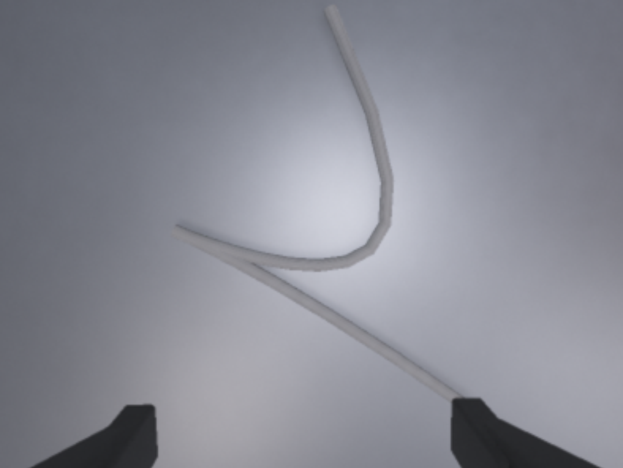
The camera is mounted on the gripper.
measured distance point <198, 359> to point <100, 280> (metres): 0.063
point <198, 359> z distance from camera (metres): 0.232
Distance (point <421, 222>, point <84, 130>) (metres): 0.170
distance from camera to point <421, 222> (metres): 0.225
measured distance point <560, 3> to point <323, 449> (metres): 0.249
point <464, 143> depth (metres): 0.222
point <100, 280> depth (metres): 0.226
